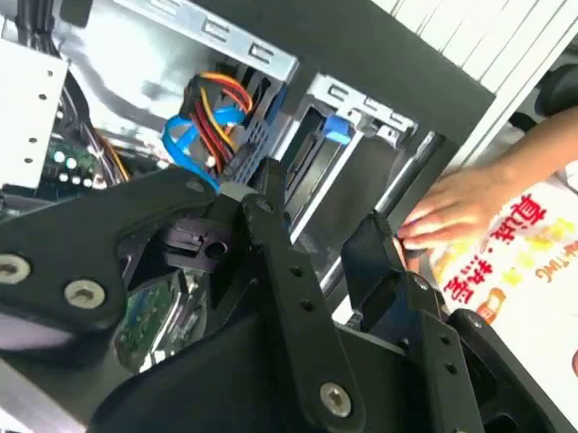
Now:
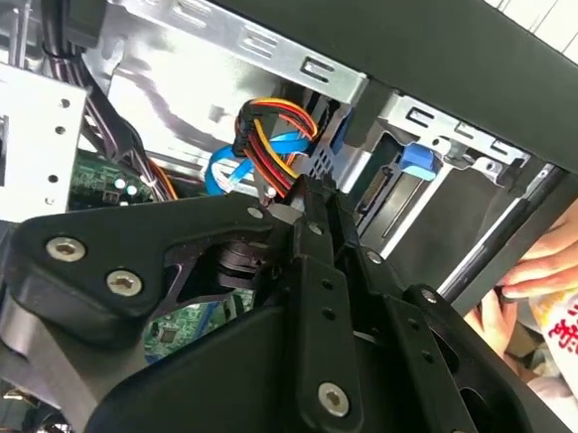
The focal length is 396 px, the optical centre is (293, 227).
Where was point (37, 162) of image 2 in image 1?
[20, 125]
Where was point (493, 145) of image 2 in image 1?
[391, 116]
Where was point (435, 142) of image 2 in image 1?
[349, 113]
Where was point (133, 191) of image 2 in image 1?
[73, 164]
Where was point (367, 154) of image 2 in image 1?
[297, 123]
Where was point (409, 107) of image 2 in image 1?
[329, 85]
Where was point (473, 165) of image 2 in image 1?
[378, 132]
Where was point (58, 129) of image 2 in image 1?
[41, 96]
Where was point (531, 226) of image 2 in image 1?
[421, 181]
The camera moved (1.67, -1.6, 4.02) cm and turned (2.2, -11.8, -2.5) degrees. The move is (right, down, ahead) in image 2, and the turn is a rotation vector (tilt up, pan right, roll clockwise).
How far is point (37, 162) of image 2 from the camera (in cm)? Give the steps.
Same point in image 1: (20, 125)
Lens distortion: small
Without the rotation = (20, 125) rotated by (-2.2, 11.8, 2.5) degrees = (132, 142)
Disparity in x = 132 - 37 = 95 px
Pixels from centre = 132 - 293 = -161 px
Depth = (focal length * move right - pixels from centre * move ahead) / disparity = (396 * 1.67 - (-161) * 4.02) / 95 = (661.32 - (-647.22)) / 95 = 1308.54 / 95 = 13.8 cm
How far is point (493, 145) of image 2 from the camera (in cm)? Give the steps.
Same point in image 1: (391, 116)
Lens distortion: small
Without the rotation = (391, 116) rotated by (-2.2, 11.8, 2.5) degrees = (487, 131)
Disparity in y = 131 - 145 = -14 px
Pixels from centre = 131 - 227 = -96 px
Depth = (focal length * move down - pixels from centre * move ahead) / disparity = (396 * (-1.6) - (-96) * 4.02) / (-14) = (-633.6 - (-385.92)) / (-14) = -247.68 / (-14) = 17.7 cm
